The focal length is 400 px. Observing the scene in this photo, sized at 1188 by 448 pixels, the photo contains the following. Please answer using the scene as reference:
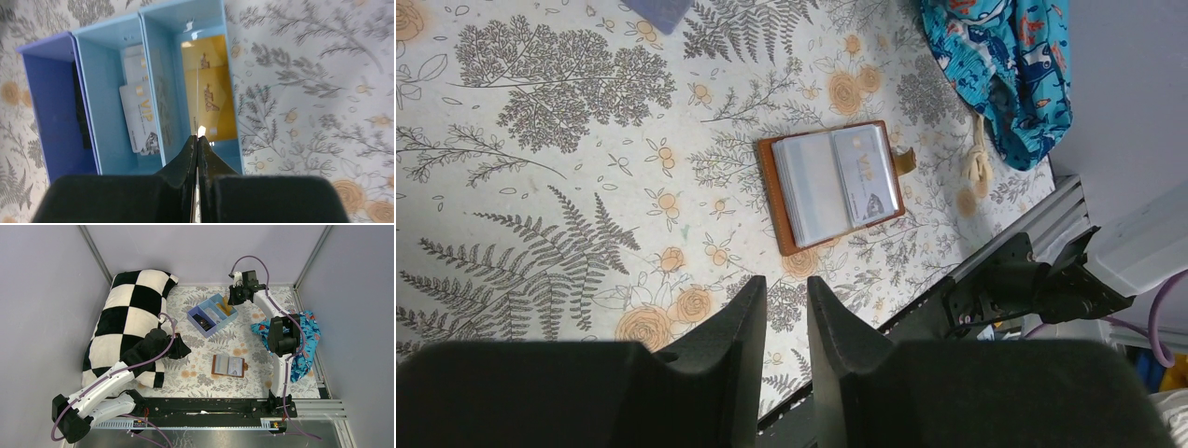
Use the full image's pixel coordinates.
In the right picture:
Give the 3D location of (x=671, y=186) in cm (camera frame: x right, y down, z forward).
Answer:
(-9.3, -3.2, 30.7)

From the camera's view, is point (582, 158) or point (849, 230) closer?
point (582, 158)

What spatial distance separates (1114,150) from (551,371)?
2.640 ft

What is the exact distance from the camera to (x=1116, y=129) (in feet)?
2.010

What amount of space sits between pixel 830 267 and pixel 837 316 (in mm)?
287

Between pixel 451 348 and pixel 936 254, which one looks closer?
pixel 451 348

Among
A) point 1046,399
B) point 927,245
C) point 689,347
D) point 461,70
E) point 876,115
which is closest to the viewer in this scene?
point 1046,399

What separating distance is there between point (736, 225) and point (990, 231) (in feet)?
1.205

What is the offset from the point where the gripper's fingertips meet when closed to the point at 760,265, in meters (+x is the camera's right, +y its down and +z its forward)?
(-0.027, 0.013, 0.196)

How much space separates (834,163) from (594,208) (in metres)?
0.210

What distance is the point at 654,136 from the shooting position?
0.302m

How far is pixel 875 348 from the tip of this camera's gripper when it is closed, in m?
0.073

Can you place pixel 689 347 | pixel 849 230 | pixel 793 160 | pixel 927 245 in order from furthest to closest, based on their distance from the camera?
pixel 927 245 → pixel 849 230 → pixel 793 160 → pixel 689 347

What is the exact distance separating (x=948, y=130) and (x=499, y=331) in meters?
0.485

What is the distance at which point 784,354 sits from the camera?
13.94 inches

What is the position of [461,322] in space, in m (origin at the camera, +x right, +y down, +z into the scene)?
(-0.197, 0.055, 0.236)

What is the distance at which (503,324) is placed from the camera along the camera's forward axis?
9.69 inches

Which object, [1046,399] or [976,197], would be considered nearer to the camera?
[1046,399]

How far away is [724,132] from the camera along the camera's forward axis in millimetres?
333

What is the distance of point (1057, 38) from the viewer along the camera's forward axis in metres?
0.517

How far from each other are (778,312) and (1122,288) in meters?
0.325

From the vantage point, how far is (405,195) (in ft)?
0.739

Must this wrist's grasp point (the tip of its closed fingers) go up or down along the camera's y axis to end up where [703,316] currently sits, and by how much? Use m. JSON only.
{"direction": "down", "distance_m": 0.050}

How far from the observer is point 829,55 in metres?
0.398

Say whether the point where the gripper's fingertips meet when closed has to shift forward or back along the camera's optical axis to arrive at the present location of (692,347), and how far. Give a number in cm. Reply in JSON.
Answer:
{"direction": "back", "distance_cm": 7.1}

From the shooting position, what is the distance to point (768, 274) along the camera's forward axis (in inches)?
13.75

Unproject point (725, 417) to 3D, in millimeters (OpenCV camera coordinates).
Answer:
(-11, 30, 63)
